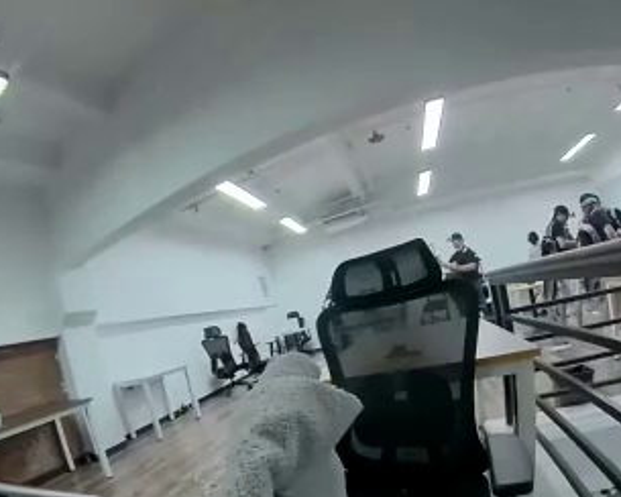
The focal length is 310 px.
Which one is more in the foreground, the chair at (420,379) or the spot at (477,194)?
Looking at the chair at (420,379) and the spot at (477,194), the camera sits closer to the chair at (420,379).
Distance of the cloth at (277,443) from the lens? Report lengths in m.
Seen from the camera, the cloth at (277,443) lies at a depth of 0.092 metres.
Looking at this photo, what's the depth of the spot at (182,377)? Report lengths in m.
The spot at (182,377) appears at a camera distance of 3.878 metres.
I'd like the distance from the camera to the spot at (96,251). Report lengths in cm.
From the viewpoint of this photo, the spot at (96,251) is 260.9 centimetres away.
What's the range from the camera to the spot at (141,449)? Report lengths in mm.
The distance between the lens and the spot at (141,449) is 2364 millimetres.
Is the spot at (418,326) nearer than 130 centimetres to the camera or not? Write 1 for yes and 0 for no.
1
